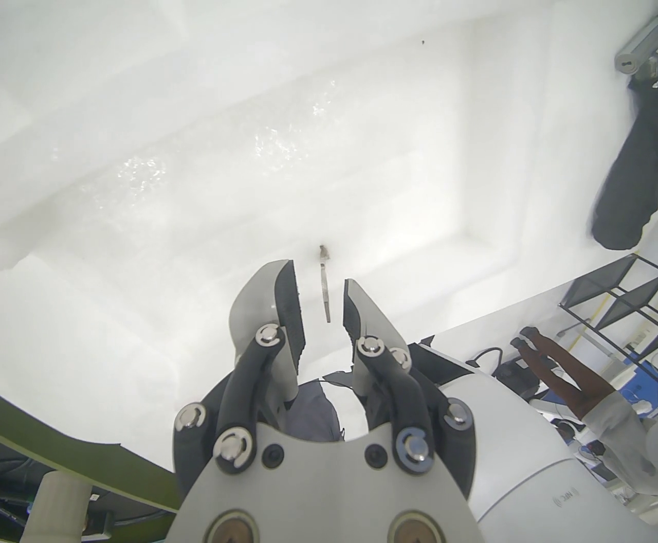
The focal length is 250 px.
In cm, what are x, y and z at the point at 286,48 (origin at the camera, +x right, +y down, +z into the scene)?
(-1.5, -9.3, 9.3)

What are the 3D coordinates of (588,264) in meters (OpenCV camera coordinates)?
(0.347, -0.023, 0.299)

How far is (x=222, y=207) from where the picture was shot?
0.13m

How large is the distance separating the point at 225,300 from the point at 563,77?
27.6 cm

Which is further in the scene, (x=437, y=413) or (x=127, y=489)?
(x=127, y=489)

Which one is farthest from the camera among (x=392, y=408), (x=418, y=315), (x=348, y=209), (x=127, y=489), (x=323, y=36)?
(x=127, y=489)

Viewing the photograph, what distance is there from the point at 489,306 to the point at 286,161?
276 millimetres

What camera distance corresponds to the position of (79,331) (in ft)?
0.48

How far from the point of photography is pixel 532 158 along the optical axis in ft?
0.59

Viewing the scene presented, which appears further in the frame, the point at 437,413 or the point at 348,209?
the point at 348,209

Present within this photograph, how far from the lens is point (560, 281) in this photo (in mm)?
300

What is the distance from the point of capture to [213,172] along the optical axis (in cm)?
11.5

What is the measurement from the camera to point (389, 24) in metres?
0.10

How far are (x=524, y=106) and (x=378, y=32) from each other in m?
0.13

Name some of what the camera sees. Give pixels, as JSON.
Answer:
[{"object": "thin metal key", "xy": [325, 286]}]

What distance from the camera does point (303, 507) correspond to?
4.9 cm

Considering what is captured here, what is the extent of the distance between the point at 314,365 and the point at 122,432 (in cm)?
19.3

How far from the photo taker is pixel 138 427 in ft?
0.72
